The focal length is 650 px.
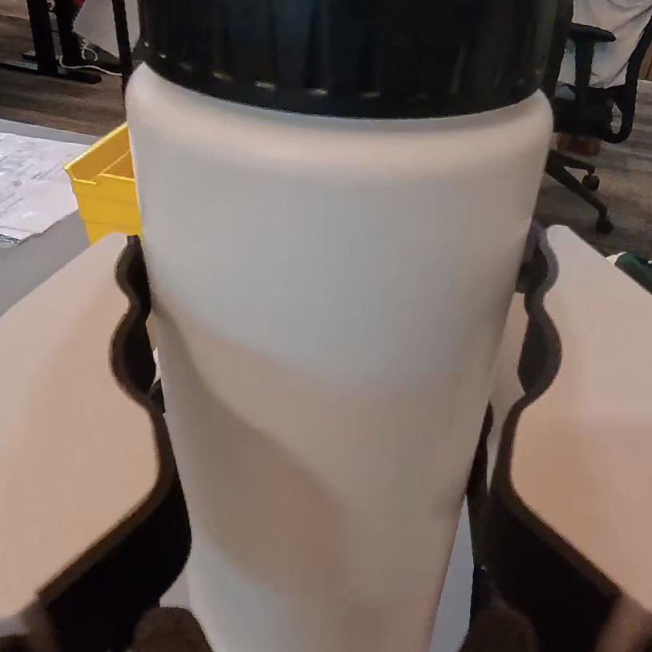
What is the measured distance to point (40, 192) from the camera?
715 mm

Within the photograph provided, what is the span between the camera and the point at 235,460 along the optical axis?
0.124 metres

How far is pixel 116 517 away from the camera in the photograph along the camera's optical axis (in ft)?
0.237

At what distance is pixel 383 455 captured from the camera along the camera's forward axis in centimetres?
11.8

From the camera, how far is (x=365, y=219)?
8.8 centimetres

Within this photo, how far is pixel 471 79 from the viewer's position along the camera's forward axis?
83 mm

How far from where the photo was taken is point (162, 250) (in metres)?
0.107

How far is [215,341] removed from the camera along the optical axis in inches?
4.29

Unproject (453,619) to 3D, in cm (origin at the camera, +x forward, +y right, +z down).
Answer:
(36.0, 7.0, 15.7)

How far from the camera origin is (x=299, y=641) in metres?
0.150
